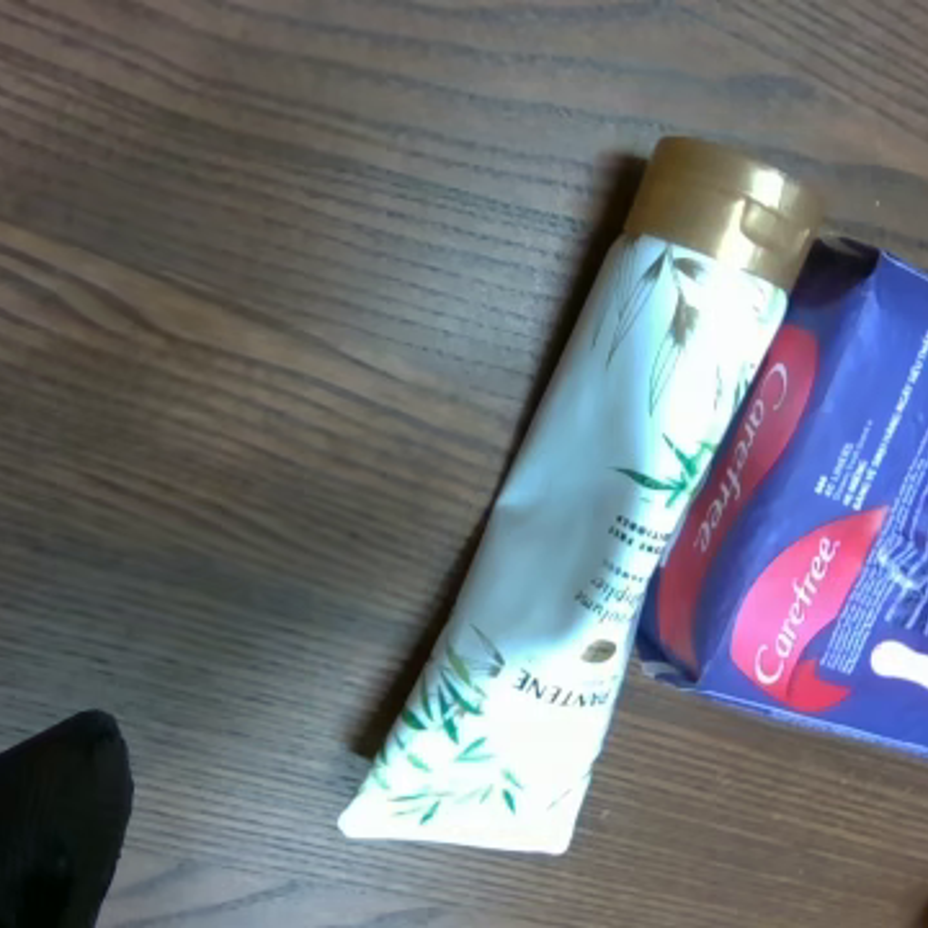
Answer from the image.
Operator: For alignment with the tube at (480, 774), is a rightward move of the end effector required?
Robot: no
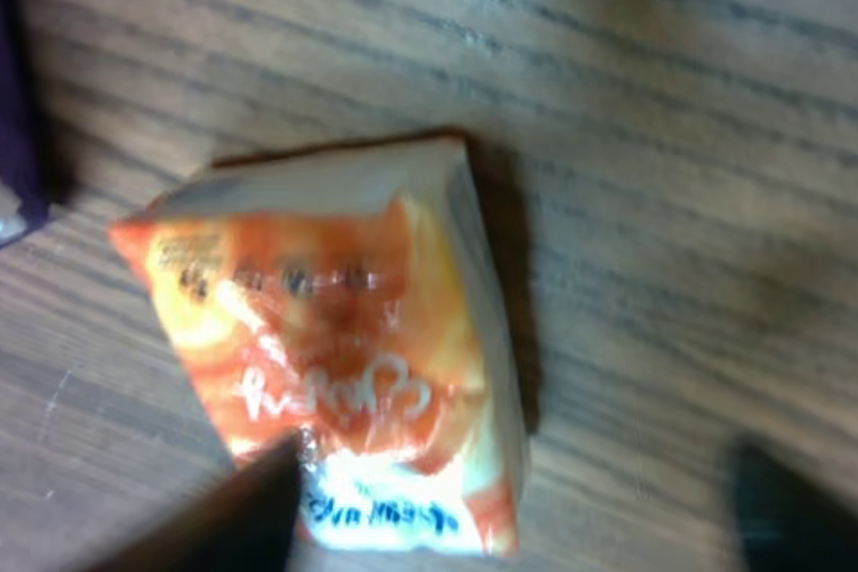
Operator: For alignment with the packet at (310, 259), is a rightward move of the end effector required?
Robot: no
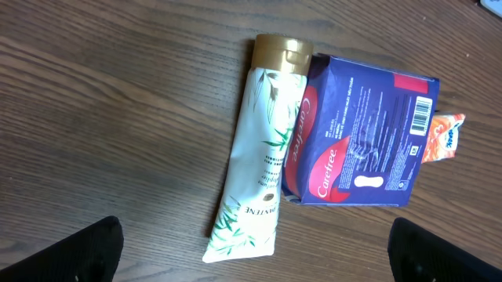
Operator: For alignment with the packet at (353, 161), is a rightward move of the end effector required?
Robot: yes
